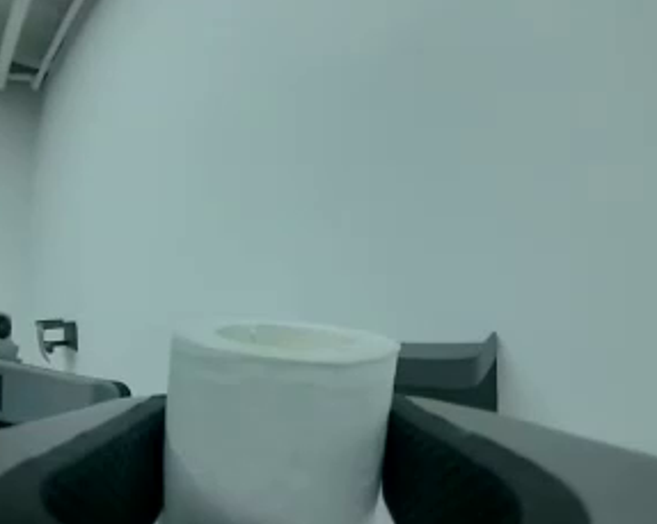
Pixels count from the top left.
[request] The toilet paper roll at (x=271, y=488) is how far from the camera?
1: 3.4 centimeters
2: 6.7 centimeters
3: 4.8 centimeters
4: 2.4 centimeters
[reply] 2
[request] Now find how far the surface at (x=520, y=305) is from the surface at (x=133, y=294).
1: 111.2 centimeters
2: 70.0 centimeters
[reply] 2
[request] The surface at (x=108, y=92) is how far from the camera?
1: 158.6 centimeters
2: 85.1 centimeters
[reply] 2
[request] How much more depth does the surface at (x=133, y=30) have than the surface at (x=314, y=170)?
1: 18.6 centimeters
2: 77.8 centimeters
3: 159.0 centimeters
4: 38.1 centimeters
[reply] 4
